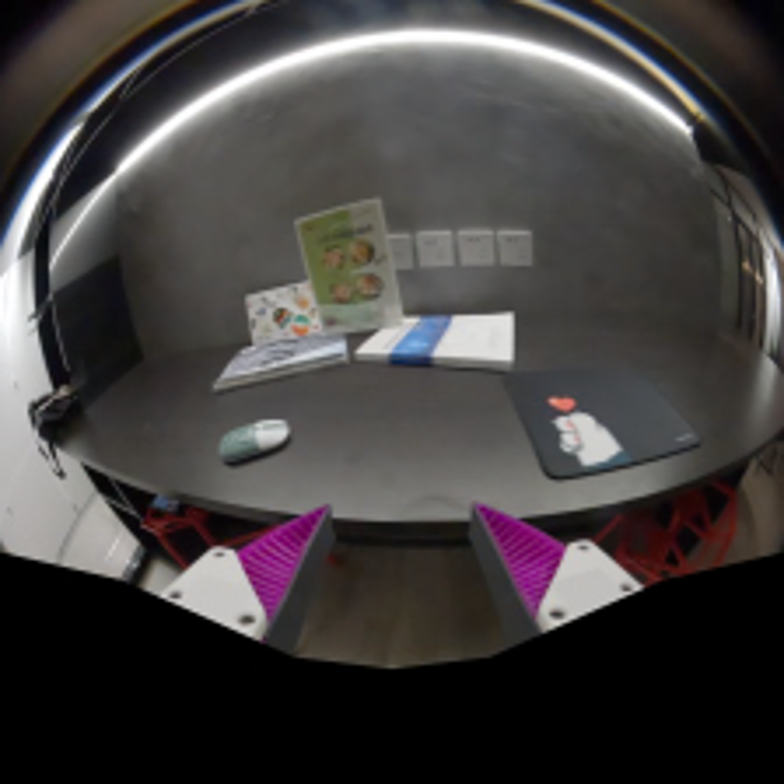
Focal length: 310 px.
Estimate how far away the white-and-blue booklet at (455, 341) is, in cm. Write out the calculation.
Actual size ≈ 29.4 cm
Edge pixels: (369, 341), (512, 341)
Size in pixels = 512 − 369 = 143 px
Distance from the camera = focal length × actual size / size in pixels = 310 × 29.4 / 143 = 63.7 cm
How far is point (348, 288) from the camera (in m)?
0.697
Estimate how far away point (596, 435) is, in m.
0.326
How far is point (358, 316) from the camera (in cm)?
73.0
